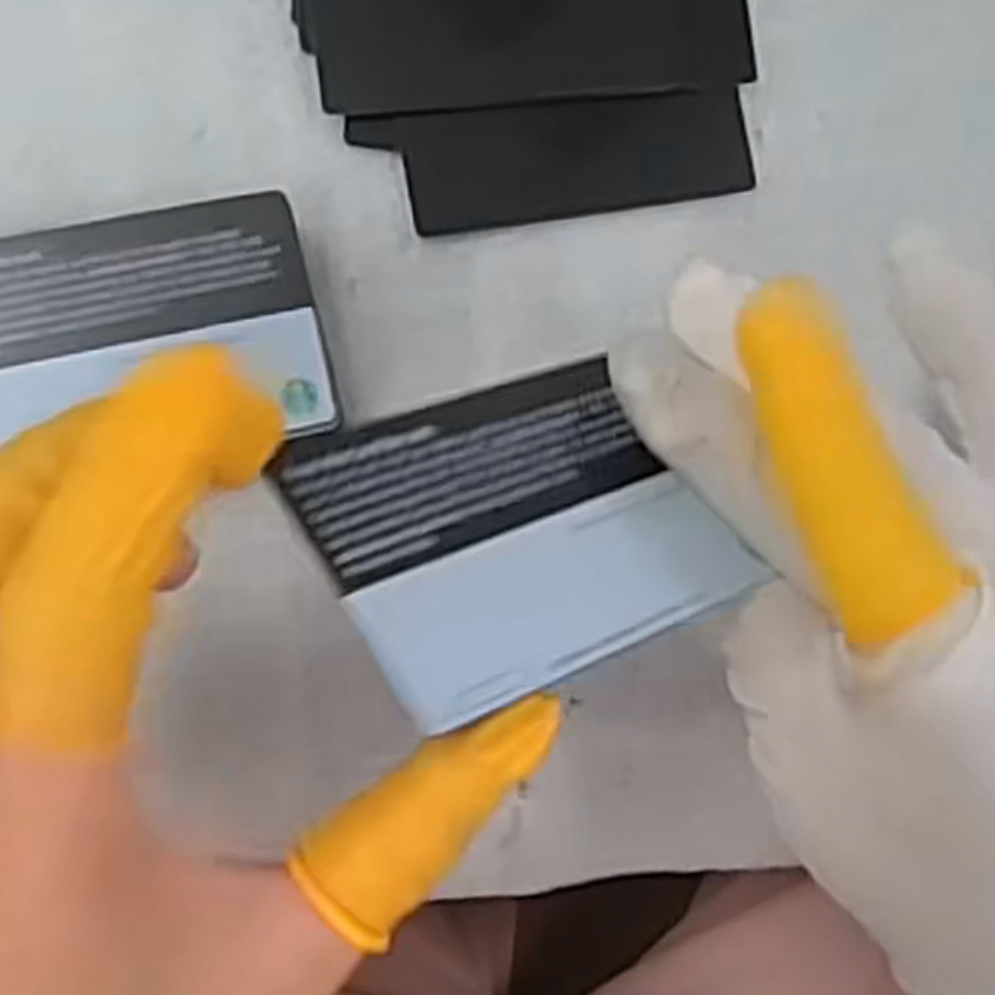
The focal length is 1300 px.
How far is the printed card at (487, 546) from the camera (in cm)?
21.6
